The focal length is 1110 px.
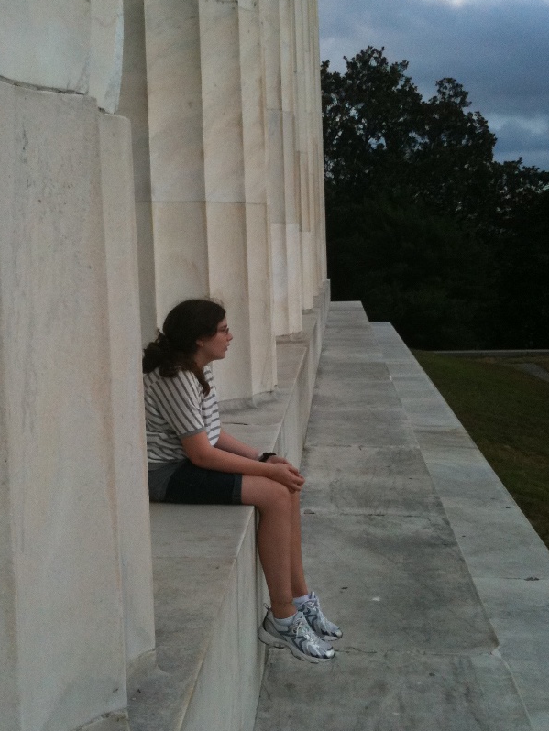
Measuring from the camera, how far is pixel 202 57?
8111mm

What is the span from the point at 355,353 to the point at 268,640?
15.2 meters

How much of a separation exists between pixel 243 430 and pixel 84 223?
5.06m

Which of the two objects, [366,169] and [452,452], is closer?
[452,452]

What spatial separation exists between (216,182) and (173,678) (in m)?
5.42

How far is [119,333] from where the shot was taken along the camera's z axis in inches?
140

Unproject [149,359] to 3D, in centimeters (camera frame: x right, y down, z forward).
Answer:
(-68, -3, 600)

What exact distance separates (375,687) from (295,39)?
14700 mm

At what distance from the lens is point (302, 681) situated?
6140 millimetres

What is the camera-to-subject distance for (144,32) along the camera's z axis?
7836mm

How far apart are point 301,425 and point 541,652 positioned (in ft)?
15.0

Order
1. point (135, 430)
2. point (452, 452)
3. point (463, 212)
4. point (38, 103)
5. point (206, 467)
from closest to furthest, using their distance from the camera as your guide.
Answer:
point (38, 103) → point (135, 430) → point (206, 467) → point (452, 452) → point (463, 212)

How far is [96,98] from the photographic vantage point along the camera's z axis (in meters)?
3.35

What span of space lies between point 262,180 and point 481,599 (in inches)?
153

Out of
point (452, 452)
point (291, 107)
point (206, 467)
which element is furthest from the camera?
point (291, 107)

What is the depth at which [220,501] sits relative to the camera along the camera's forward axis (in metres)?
6.01

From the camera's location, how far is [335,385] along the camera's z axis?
53.9 feet

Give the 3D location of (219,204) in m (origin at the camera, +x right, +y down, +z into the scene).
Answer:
(-0.43, -1.25, 8.59)

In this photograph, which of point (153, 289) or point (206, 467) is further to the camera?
point (153, 289)

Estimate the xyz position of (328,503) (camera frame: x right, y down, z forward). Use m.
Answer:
(0.46, 1.16, 9.40)

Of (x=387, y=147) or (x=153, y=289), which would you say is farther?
(x=387, y=147)

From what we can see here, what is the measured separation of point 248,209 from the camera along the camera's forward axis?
8993 millimetres

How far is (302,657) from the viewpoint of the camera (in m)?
6.09
